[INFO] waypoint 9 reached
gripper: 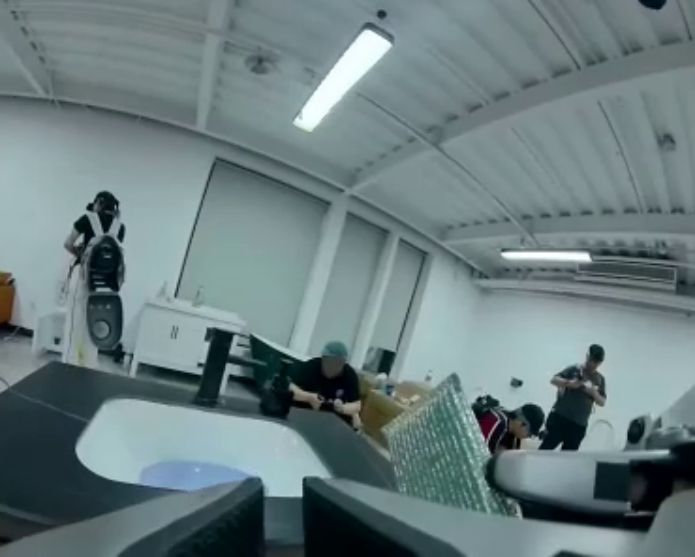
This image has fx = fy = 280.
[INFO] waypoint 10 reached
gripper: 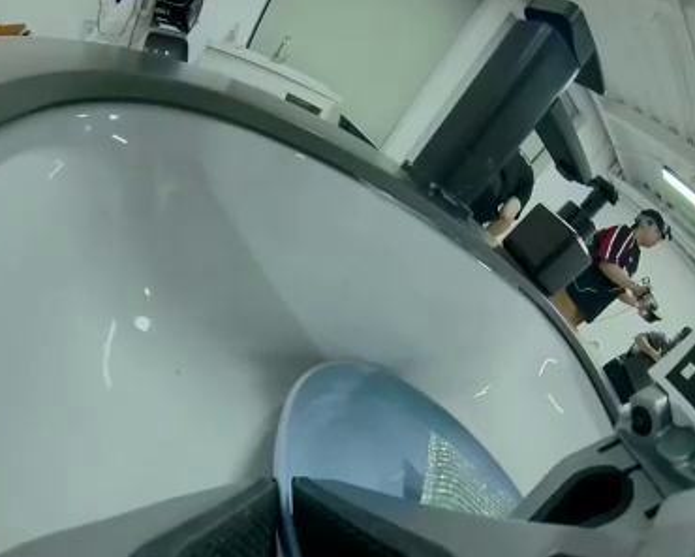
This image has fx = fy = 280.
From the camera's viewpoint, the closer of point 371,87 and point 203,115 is point 203,115.
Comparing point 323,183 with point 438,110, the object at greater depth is point 438,110.
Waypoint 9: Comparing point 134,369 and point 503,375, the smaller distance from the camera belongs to point 134,369.
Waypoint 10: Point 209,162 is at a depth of 0.12 m.
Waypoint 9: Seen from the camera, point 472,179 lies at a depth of 2.71 m.
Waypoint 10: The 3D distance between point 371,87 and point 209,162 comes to 2.99 m.
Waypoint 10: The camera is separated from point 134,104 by 0.09 m.
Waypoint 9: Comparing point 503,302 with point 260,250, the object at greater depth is point 503,302.
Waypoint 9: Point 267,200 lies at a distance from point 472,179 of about 2.25 m.
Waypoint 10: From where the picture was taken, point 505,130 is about 0.19 m away.
